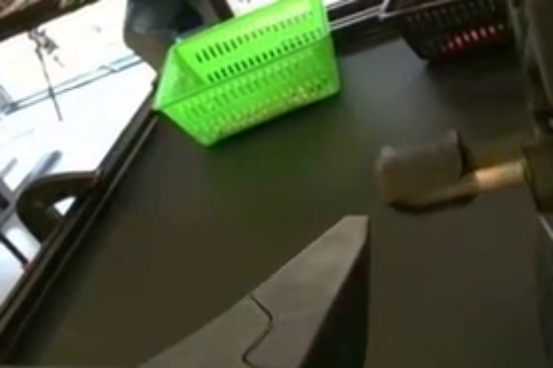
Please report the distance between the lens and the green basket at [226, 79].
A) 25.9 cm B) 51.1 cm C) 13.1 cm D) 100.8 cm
B
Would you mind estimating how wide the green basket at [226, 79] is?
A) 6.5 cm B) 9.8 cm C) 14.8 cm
C
